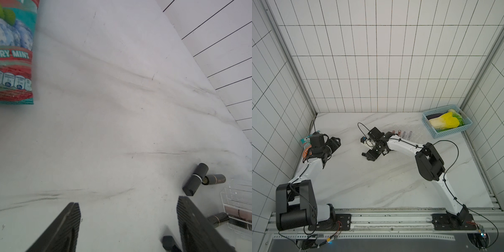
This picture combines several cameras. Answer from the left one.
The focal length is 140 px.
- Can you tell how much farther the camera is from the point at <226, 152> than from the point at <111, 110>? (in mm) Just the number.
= 214
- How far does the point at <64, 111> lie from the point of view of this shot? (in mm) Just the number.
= 166
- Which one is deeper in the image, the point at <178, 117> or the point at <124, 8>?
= point at <178, 117>
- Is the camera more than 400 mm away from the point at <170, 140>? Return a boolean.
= False
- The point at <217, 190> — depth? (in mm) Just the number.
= 357
